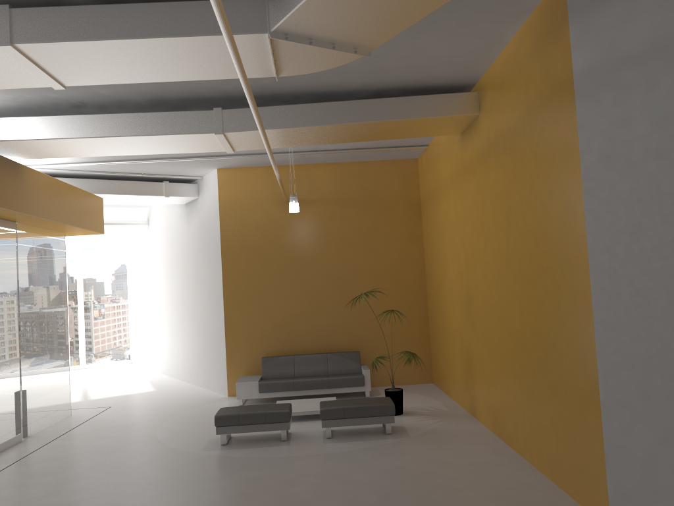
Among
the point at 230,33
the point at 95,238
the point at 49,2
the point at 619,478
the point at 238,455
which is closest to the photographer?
the point at 230,33

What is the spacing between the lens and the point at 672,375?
4140 millimetres

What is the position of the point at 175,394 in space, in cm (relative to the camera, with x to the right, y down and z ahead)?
(-331, 291, 1196)

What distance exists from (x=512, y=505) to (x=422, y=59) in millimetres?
4649

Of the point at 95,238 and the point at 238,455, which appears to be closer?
the point at 238,455

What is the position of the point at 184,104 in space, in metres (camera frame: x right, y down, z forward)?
(-1.99, -1.93, 7.60)

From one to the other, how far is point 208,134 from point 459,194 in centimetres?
374

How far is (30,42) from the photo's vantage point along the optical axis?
4676mm

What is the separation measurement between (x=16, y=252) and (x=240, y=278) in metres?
4.02

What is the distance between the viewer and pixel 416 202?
11738mm

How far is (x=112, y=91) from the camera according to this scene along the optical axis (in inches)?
274

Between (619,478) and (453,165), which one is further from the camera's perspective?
(453,165)

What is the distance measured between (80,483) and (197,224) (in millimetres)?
6975

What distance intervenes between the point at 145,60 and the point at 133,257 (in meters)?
13.5

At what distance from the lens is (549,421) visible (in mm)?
5675

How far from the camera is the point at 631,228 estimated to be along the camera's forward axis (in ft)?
14.3

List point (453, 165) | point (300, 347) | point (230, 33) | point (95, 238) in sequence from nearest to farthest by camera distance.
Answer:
1. point (230, 33)
2. point (453, 165)
3. point (300, 347)
4. point (95, 238)

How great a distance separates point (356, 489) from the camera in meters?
5.80

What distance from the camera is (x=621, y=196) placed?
444 cm

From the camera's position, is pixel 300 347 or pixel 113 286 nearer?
pixel 300 347

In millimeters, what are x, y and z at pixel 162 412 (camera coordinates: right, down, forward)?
(-3044, 2790, 10204)

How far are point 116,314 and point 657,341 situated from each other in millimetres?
16651

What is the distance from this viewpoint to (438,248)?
34.0 feet
